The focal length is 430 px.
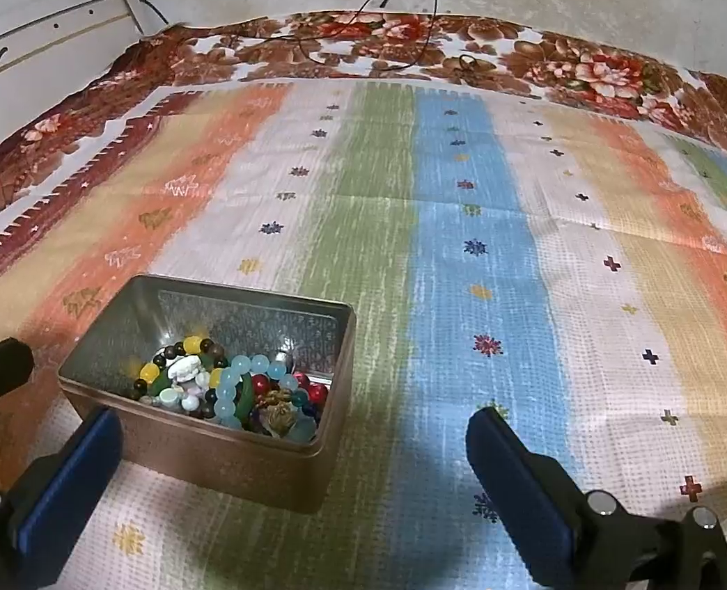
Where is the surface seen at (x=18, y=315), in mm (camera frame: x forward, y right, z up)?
(292, -306, -19)

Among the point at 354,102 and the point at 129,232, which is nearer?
the point at 129,232

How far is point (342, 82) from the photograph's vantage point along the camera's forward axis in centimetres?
73.2

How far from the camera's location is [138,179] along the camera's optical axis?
0.479 m

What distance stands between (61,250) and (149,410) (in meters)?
0.314

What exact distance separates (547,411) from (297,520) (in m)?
0.168

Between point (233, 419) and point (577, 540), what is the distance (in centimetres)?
19.4

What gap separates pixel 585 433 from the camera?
24.0 centimetres

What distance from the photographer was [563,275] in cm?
35.5

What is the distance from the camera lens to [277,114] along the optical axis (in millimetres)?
619

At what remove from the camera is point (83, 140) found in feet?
1.947

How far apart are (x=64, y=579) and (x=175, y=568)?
73 millimetres

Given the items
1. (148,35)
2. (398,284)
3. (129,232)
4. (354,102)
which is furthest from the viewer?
(148,35)

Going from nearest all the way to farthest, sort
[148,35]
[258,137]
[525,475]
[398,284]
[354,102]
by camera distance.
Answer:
[525,475] < [398,284] < [258,137] < [354,102] < [148,35]

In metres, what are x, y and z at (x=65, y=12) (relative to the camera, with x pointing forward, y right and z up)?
(0.762, -0.773, 0.789)

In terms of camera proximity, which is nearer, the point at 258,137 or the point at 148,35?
the point at 258,137

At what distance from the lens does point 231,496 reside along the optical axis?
0.209 meters

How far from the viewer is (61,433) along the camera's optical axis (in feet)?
0.713

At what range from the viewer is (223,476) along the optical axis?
0.631ft

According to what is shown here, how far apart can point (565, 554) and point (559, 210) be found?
0.431 m

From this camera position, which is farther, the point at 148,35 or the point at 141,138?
the point at 148,35

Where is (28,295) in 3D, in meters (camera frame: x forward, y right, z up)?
(0.312, -0.312, 0.000)

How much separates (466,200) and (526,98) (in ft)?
1.456
